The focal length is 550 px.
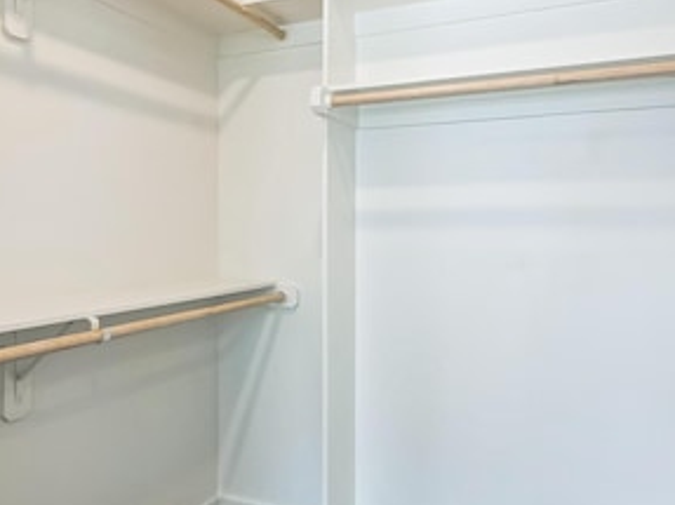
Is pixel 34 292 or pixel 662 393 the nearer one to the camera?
pixel 34 292

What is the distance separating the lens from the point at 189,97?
2.20 meters

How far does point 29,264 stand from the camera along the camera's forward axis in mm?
1525

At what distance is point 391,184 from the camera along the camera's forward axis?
2.17 m

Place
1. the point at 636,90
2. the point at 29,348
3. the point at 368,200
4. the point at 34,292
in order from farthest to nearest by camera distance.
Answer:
the point at 368,200, the point at 636,90, the point at 34,292, the point at 29,348

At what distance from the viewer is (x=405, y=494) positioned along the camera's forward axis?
7.21ft

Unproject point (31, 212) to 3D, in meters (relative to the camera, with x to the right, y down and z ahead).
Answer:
(-0.91, -0.12, 1.53)

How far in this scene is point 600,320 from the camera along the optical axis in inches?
76.8

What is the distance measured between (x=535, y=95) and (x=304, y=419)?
1533 millimetres

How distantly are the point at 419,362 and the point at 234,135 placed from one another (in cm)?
123

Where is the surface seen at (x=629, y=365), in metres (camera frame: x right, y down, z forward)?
(0.93, 0.36, 1.92)

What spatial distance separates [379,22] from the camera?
7.01 ft

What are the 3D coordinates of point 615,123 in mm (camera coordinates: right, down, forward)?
(888, -430, 1896)

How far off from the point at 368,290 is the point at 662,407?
1.02m

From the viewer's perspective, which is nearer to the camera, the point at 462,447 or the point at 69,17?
the point at 69,17

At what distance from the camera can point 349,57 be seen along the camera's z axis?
2.09 meters

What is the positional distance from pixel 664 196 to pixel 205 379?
1.84 meters

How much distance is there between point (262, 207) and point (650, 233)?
1412 millimetres

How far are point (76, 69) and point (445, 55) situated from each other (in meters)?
1.30

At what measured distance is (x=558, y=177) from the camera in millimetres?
1971

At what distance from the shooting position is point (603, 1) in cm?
188

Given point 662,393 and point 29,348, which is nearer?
point 29,348

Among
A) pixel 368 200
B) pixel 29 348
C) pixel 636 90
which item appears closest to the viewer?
pixel 29 348
